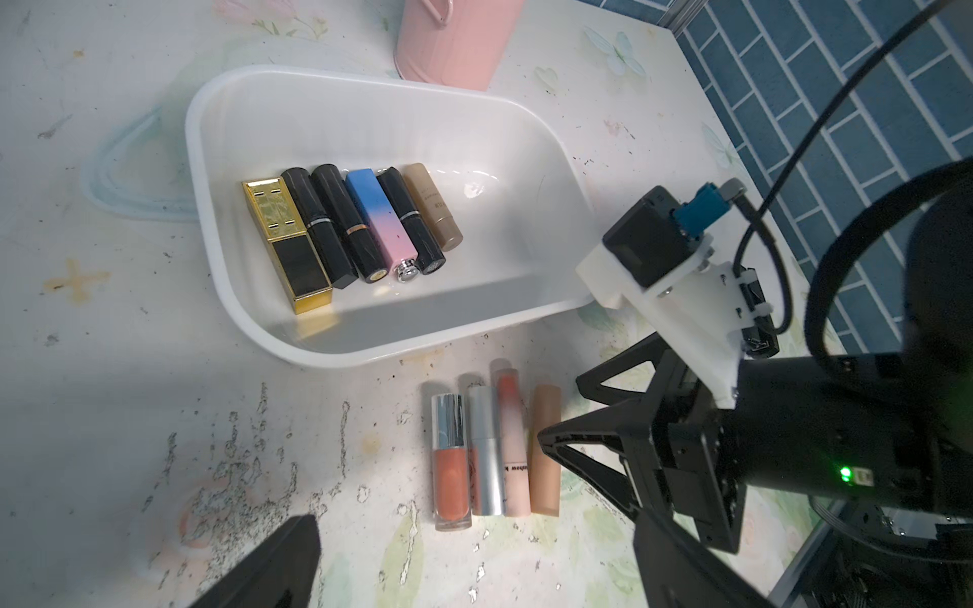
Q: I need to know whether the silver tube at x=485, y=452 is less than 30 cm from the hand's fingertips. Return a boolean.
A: true
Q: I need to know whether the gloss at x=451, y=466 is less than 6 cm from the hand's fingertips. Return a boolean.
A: false
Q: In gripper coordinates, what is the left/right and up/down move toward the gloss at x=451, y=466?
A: left 1.5 cm, down 7.9 cm
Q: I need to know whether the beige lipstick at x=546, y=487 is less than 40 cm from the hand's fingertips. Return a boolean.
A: true
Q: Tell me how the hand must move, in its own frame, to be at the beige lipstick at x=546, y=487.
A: right 4.8 cm, down 11.0 cm, forward 9.9 cm
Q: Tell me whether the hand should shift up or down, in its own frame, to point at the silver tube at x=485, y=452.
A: down
